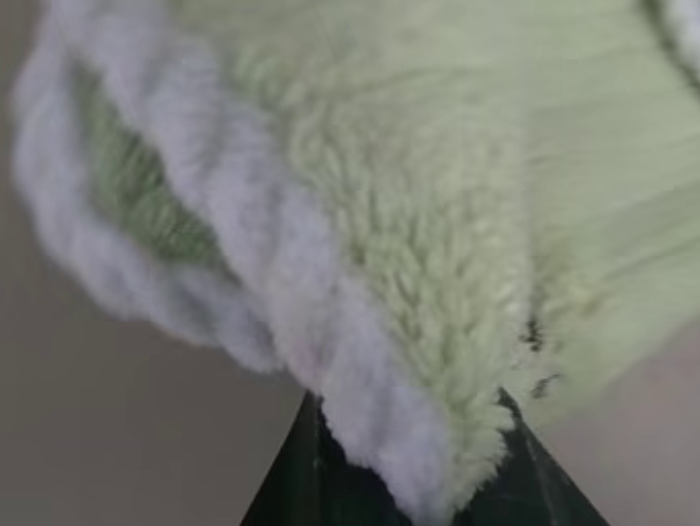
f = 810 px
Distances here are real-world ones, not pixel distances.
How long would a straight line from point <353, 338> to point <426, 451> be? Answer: 1.1 centimeters
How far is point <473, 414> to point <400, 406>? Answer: 0.6 centimeters
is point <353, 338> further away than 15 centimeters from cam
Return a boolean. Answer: False
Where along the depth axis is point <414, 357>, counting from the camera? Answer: 6.8 centimeters
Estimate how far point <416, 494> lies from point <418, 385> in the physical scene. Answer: 0.9 centimeters
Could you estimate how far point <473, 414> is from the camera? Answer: 6.9 centimeters
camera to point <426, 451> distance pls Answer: 6.7 centimeters
